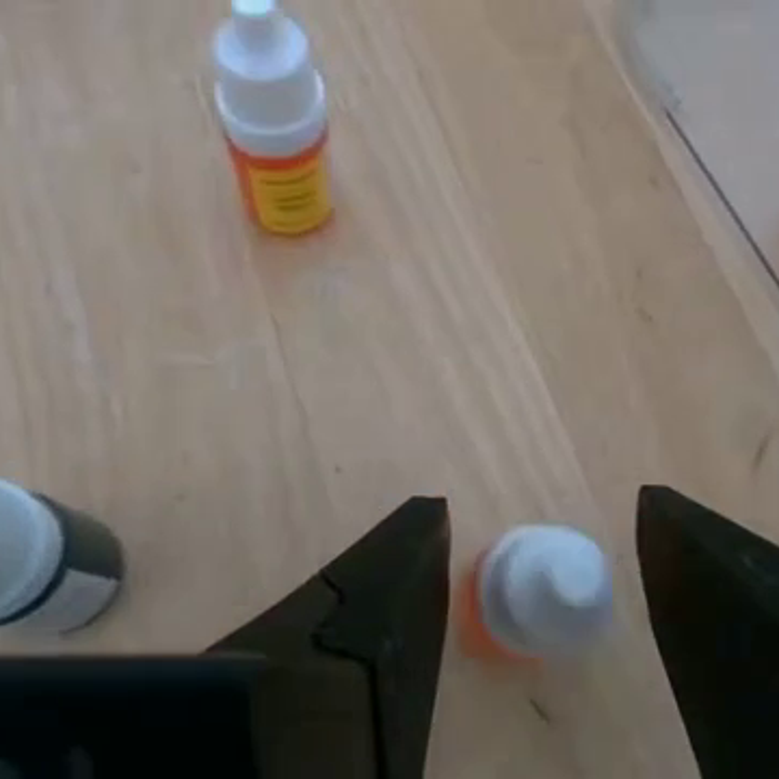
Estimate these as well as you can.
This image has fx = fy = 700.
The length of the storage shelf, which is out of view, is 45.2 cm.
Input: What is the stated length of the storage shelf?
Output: 45.2 cm
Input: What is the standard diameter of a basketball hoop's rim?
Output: 18 inches (about 45.7 cm)
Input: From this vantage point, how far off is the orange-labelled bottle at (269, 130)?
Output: 0.114 m
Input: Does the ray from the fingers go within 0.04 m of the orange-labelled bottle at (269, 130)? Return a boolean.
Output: false
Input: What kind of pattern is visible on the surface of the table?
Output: Wood grain
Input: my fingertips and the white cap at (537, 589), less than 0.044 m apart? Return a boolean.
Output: true
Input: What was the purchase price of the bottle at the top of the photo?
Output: It cannot be determined from the photo.
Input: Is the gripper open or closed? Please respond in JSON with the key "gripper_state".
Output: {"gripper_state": "open"}
